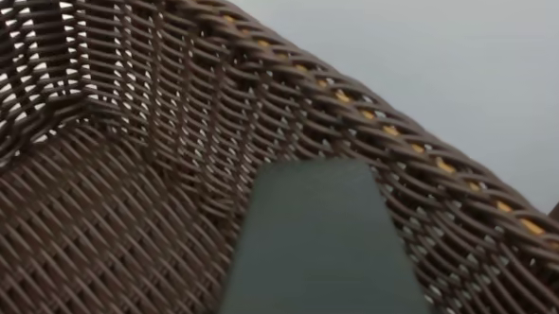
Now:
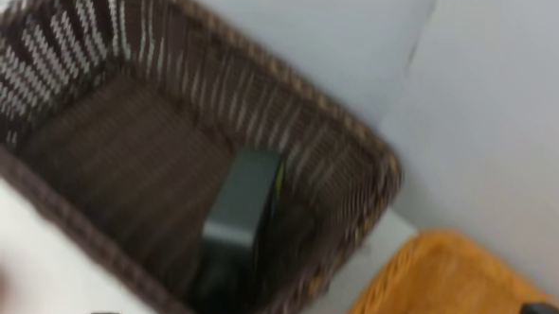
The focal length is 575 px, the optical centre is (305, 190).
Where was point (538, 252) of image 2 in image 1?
out of view
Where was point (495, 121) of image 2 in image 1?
out of view
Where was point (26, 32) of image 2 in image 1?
out of view
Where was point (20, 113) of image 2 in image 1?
out of view
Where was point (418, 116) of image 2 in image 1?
out of view
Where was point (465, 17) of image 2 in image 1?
out of view
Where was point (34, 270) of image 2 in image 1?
out of view
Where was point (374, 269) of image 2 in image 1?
out of view
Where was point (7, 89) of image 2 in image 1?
out of view
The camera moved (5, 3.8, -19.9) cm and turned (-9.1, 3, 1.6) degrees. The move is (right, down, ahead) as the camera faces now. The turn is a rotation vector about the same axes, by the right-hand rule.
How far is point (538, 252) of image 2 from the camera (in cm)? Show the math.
In image 1: out of view, so can't triangulate
Depth by eye ~ 44.9 cm
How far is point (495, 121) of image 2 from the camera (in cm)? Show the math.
In image 1: out of view, so can't triangulate
Depth by eye ~ 39.4 cm
